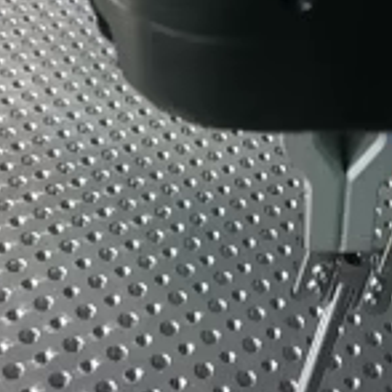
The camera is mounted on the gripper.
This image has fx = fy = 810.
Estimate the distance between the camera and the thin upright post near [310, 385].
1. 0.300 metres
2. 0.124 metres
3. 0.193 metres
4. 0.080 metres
1
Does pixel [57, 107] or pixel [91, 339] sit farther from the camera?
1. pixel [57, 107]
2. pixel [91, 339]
1
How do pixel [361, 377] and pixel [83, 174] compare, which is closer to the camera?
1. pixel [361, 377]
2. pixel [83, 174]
1
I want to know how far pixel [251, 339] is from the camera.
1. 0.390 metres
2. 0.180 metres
1
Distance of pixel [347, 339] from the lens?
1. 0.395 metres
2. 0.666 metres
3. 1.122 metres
1
